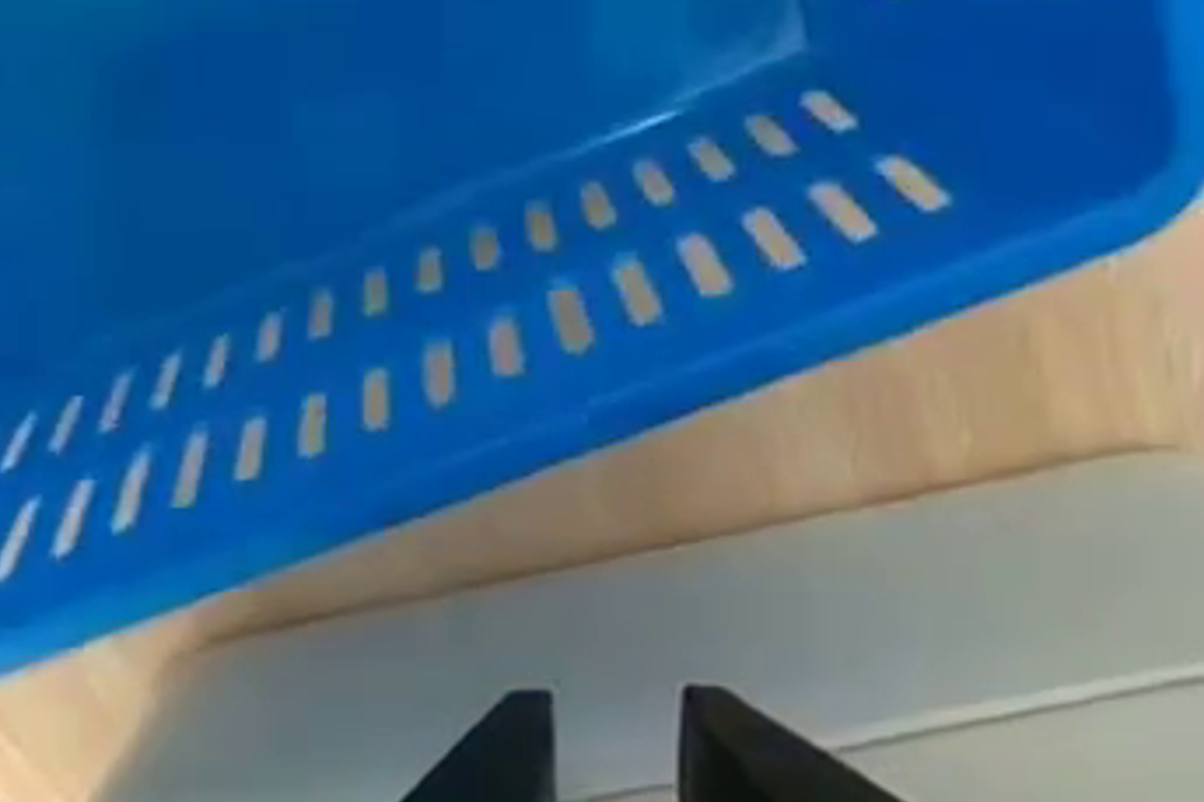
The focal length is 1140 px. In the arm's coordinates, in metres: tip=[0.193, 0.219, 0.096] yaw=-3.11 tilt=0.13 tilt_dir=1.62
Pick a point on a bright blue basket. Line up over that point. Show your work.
Bright blue basket: at (36, 264)
Where the gripper would land: (593, 369)
Offset right in the image ≈ -0.094 m
Offset up in the image ≈ 0.020 m
Image right, in the arm's axes = (cos(yaw), sin(yaw)) = (cos(-3.11), sin(-3.11)) = (-1.000, -0.032)
Image up, in the arm's axes = (-sin(yaw), cos(yaw)) = (0.032, -1.000)
Move = offset right × image right + offset up × image up = -0.094 × (-1.000, -0.032) + 0.020 × (0.032, -1.000) = (0.095, -0.017) m
New position = tip + move = (0.193, 0.219) + (0.095, -0.017) = (0.288, 0.202) m
Distance to move = √(0.095² + (-0.017)²) = 0.097 m
Lined up to begin with (within 0.02 m)? 0.097 ≥ 0.02, so no
